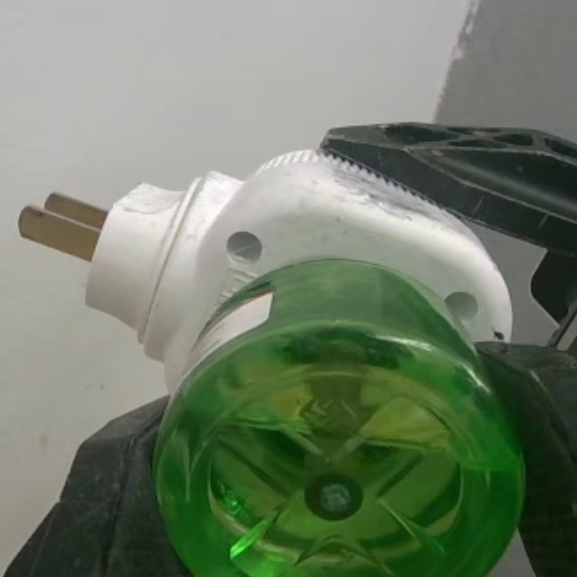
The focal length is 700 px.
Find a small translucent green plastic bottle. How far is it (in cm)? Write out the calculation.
Position in the image: (340, 469)
Opposite edges: (168, 528), (486, 380)
Size in pixels = sqrt((486 - 168)**2 + (528 - 380)**2) = 351 px
Actual size ~ 4.2 cm
Depth = focal length * actual size / size in pixels = 700 * 4.2 / 351 = 8.4 cm
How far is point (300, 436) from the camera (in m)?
0.083
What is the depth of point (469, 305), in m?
0.112
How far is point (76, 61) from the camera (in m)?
0.256
